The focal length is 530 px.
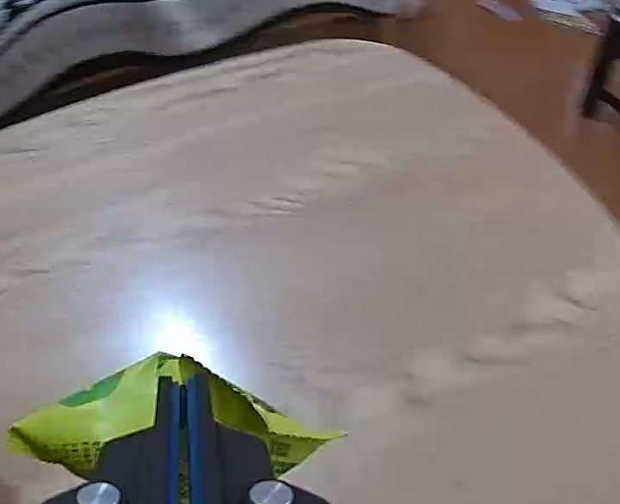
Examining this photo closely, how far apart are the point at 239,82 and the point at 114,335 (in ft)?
0.94

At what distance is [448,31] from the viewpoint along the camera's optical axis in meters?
1.50

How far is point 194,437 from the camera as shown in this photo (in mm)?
98

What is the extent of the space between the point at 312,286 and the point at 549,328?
0.496ft

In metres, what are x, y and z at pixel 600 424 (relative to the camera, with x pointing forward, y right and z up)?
(0.258, 0.171, -0.092)

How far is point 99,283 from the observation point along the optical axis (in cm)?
32.5

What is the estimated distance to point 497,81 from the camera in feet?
4.31

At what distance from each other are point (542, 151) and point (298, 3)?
62.7 centimetres

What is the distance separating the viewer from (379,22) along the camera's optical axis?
105.0 cm

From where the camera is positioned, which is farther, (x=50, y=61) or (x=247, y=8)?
(x=247, y=8)

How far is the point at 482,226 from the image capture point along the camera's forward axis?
1.163 feet

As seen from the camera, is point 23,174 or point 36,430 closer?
point 36,430

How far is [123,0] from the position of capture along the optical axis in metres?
0.75

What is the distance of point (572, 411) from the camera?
0.867 feet

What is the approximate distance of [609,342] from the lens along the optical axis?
0.957ft

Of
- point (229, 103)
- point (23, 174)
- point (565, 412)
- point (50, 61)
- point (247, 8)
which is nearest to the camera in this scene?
point (565, 412)

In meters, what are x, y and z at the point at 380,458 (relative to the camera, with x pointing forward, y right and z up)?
(0.251, 0.039, -0.102)

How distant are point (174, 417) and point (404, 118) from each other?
380 mm

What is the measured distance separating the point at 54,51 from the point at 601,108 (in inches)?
51.96

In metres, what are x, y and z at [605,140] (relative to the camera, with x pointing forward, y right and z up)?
(1.159, 0.756, 0.270)

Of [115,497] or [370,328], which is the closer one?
[115,497]

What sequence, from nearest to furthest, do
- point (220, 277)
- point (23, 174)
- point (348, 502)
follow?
point (348, 502), point (220, 277), point (23, 174)

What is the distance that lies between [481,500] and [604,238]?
21.6 centimetres
